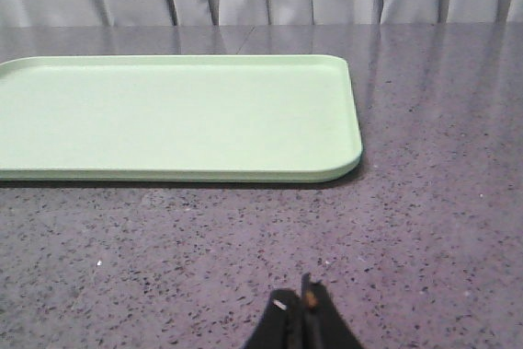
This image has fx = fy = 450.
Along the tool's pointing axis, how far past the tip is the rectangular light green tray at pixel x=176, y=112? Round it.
Approximately 29 centimeters.
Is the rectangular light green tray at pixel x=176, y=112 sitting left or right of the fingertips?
Left.
